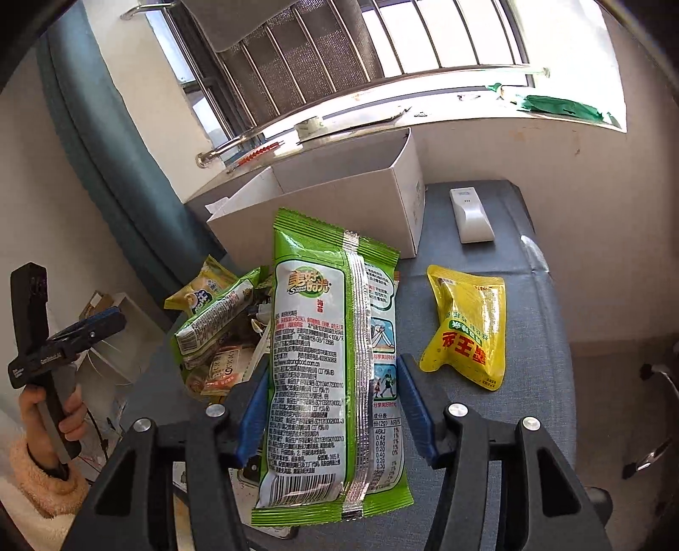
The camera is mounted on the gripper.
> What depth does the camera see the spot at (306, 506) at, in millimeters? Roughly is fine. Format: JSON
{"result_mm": 80}
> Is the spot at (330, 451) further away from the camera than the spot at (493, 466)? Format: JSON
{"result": false}
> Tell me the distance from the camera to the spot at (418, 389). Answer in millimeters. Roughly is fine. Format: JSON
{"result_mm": 86}
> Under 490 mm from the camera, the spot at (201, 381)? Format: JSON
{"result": true}
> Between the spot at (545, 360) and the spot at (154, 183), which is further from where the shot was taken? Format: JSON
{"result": "spot at (154, 183)"}
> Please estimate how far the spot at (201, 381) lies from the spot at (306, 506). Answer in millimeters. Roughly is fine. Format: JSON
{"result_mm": 227}
